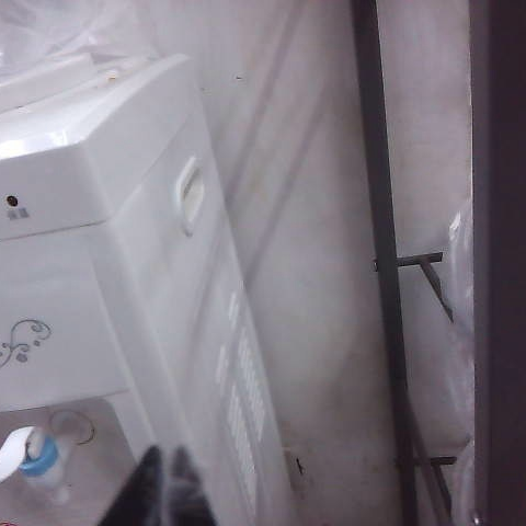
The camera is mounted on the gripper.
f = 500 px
| gap fingertips the dark metal rack located at (x=509, y=274) | 19.6 cm |
| TCP lateral offset to the blue-collared tap located at (x=32, y=459) | 9.9 cm to the left |
| TCP to the blue-collared tap located at (x=32, y=459) along tool axis | 12.9 cm |
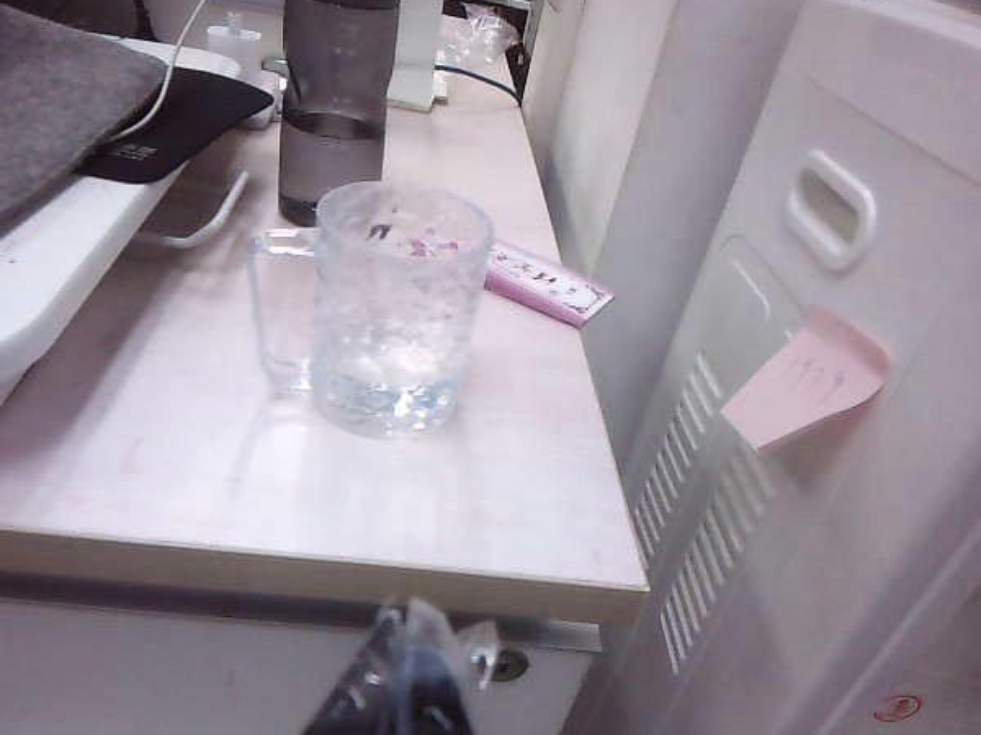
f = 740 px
| gap fingertips the pink strip located at (x=542, y=285) | 40.0 cm |
| TCP lateral offset to the smoky-grey bottle located at (x=339, y=84) | 7.8 cm to the left |
| TCP to the smoky-grey bottle located at (x=339, y=84) along tool axis | 42.2 cm |
